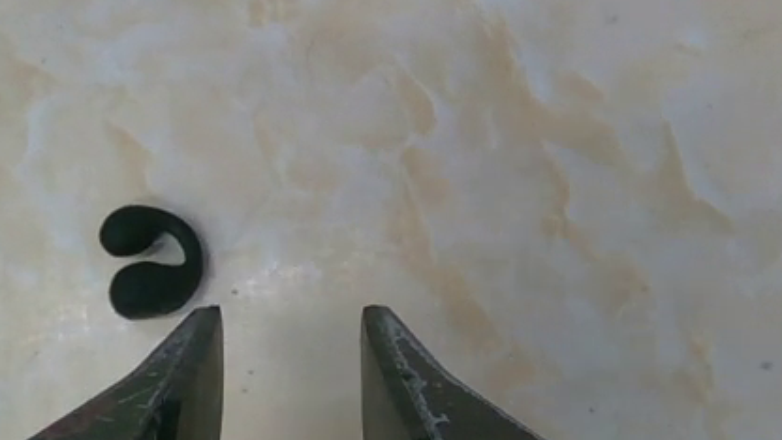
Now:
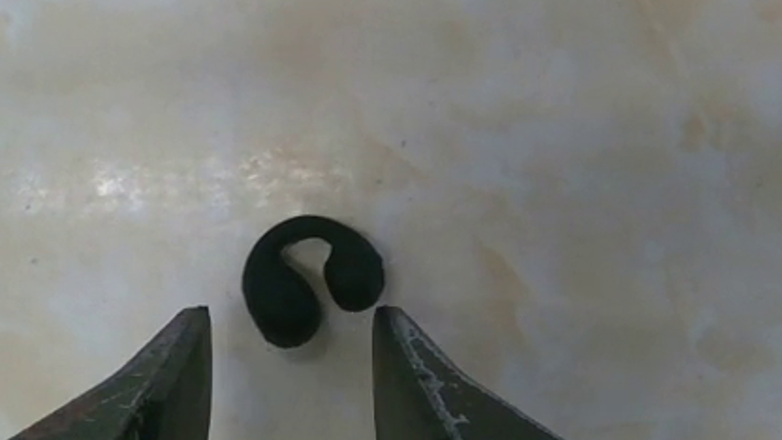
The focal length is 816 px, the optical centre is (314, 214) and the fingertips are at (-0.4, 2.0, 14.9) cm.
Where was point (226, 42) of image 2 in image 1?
out of view
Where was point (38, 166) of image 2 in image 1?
out of view
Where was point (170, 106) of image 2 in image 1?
out of view
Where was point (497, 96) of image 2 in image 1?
[109, 13]
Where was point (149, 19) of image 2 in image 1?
out of view
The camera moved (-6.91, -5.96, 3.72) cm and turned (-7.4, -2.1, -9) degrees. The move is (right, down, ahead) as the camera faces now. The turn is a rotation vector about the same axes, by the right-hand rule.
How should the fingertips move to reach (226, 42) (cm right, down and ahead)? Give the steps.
Same point in image 1: out of view, so can't triangulate
Depth: about 16.4 cm
Right of the camera = (x - centre x) * depth / focal length = (226 - 314) * 16.4 / 816 = -1.8 cm
Down from the camera = (y - centre y) * depth / focal length = (42 - 214) * 16.4 / 816 = -3.5 cm
From the fingertips = (right, down, depth) - fingertips = (-1.8, -3.5, 16.4) - (-0.4, 2.0, 14.9) = (-1.4, -5.5, 1.5) cm
If I closed now, would that point be between the fingertips? no
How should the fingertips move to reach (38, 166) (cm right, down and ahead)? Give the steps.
Same point in image 1: out of view, so can't triangulate
Depth: about 16.9 cm
Right of the camera = (x - centre x) * depth / focal length = (38 - 314) * 16.9 / 816 = -5.7 cm
Down from the camera = (y - centre y) * depth / focal length = (166 - 214) * 16.9 / 816 = -1.0 cm
From the fingertips = (right, down, depth) - fingertips = (-5.7, -1.0, 16.9) - (-0.4, 2.0, 14.9) = (-5.3, -3.0, 2.0) cm
If I closed now, would that point be between the fingertips? no
